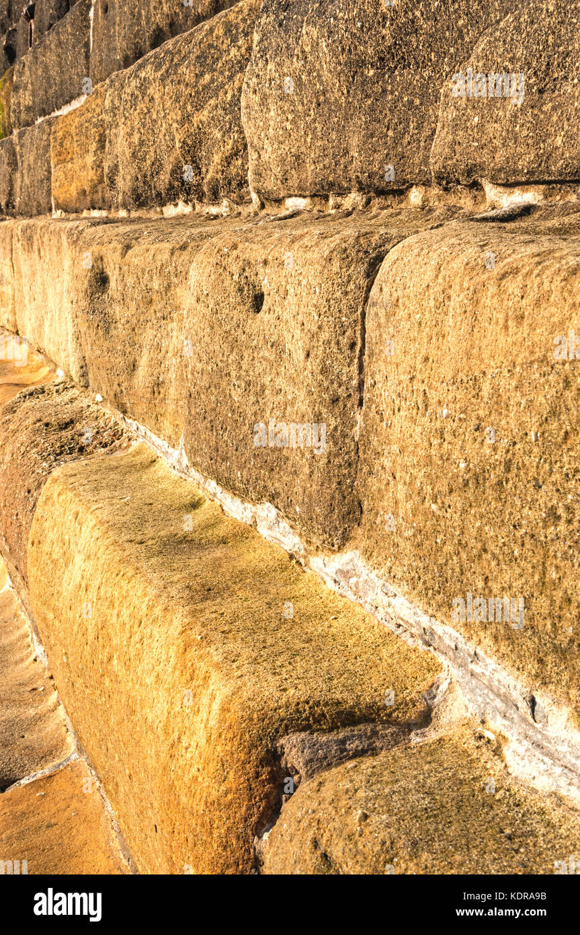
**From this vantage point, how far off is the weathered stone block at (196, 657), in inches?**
The camera is 48.1 in from the weathered stone block at (196, 657).

